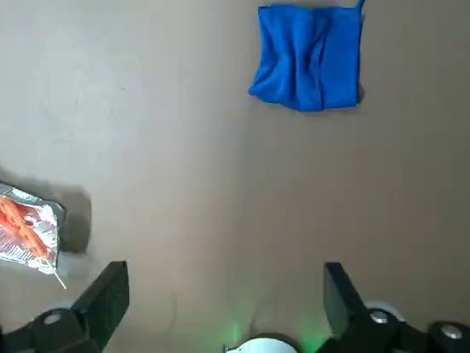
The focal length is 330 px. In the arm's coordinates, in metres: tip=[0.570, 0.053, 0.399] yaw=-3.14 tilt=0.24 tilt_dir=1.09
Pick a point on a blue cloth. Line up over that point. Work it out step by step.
Blue cloth: at (308, 68)
Going straight down, the gripper lands at: (269, 103)
Offset right in the image ≈ 0.058 m
Offset up in the image ≈ 0.054 m
Image right, in the arm's axes = (cos(yaw), sin(yaw)) = (cos(-3.14), sin(-3.14)) = (-1.000, -0.002)
Image up, in the arm's axes = (-sin(yaw), cos(yaw)) = (0.002, -1.000)
Move = offset right * image right + offset up * image up = 0.058 * (-1.000, -0.002) + 0.054 * (0.002, -1.000) = (-0.058, -0.054) m
Goal = tip + move = (0.570, 0.053) + (-0.058, -0.054) = (0.512, -0.001) m
Length of the move = sqrt((-0.058)^2 + (-0.054)^2) = 0.079 m
Lined up already (within 0.02 m)? 0.079 >= 0.02, so no
